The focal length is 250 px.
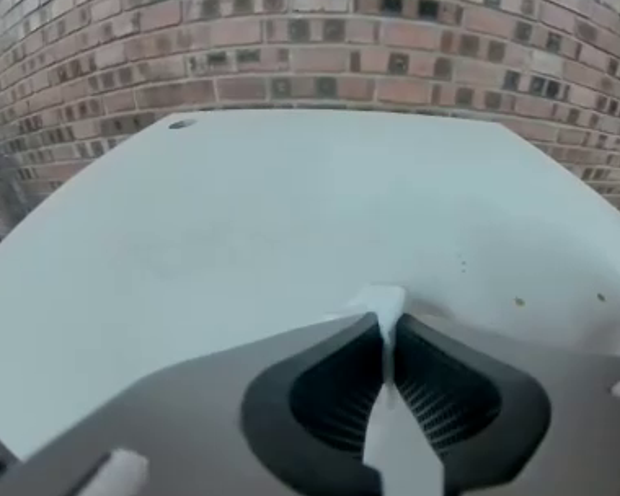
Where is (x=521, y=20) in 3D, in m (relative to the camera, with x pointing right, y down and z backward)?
(0.426, -0.484, -0.250)

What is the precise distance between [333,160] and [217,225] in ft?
0.535

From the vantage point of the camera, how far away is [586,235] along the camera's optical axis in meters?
0.153

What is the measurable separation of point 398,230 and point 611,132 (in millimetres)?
916

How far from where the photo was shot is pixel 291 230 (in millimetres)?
213

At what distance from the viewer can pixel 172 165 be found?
32.6cm

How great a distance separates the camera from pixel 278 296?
16.9 centimetres

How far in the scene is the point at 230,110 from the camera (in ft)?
1.702

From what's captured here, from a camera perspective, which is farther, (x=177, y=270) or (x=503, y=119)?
(x=503, y=119)

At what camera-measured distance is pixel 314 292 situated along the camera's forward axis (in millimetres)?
168

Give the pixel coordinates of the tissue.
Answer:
(382, 301)

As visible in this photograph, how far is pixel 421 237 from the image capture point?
190 mm

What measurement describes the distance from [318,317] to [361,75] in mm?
493

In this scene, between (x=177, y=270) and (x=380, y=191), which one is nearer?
(x=177, y=270)

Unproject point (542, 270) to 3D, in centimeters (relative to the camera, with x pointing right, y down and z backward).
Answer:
(18.1, 2.8, -14.3)

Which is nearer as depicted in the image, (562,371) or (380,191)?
(562,371)

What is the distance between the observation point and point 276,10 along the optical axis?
36.1cm

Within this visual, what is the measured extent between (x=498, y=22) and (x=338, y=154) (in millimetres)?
481
